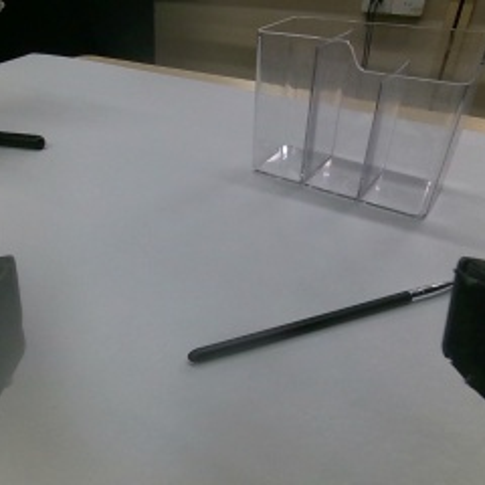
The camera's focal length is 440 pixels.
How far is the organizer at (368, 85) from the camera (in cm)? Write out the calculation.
Real size ≈ 12.5 cm
Edge pixels: (256, 107), (459, 125)
Size in the image = sqrt((459 - 256)^2 + (125 - 107)^2) = 204 px
Depth = focal length * real size / size in the image = 440 * 12.5 / 204 = 27.0 cm
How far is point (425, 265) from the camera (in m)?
0.241
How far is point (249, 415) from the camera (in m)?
0.173
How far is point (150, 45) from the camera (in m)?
1.416
